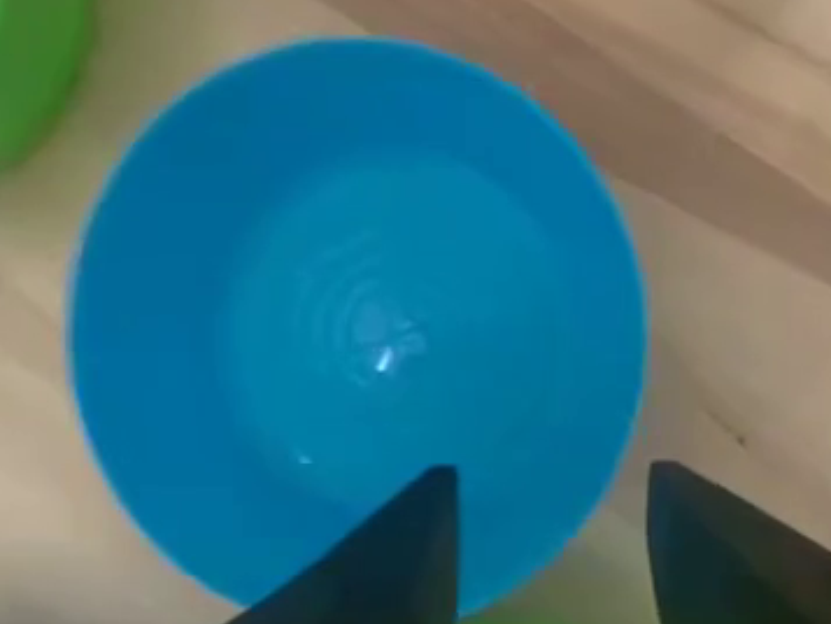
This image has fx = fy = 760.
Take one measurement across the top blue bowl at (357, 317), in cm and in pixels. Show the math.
Physical size ~ 11.8 cm
Opposite edges: (73, 312), (643, 336)
Size in the image = sqrt((643 - 73)**2 + (336 - 312)**2) = 571 px
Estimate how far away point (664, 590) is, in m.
0.098
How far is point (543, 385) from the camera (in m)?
0.189
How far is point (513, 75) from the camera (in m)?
0.187
